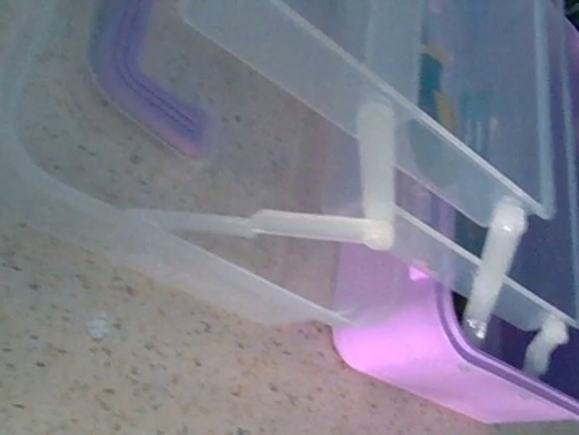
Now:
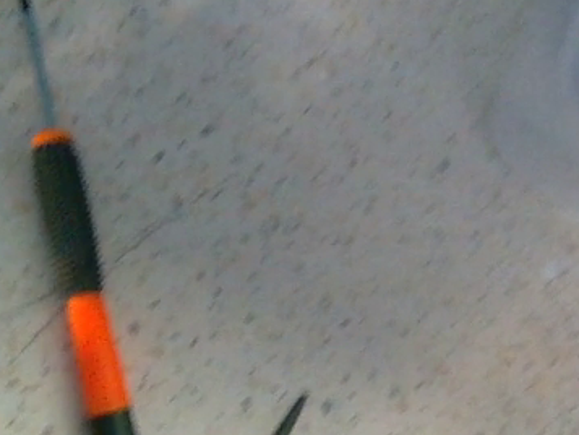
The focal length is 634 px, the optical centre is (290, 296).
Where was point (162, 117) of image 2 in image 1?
out of view
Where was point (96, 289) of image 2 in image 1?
out of view
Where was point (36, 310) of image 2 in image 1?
out of view
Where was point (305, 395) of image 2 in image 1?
out of view
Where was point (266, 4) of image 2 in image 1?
out of view
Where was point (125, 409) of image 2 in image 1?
out of view
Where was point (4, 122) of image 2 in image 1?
out of view
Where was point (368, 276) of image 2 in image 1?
out of view
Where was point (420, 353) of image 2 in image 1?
out of view
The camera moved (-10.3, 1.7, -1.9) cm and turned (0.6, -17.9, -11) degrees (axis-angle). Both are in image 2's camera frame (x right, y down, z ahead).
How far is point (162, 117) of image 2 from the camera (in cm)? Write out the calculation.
In image 1: out of view, so can't triangulate
Depth ≈ 19.6 cm
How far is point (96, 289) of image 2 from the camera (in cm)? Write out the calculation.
In image 1: out of view, so can't triangulate
Depth ≈ 17.1 cm
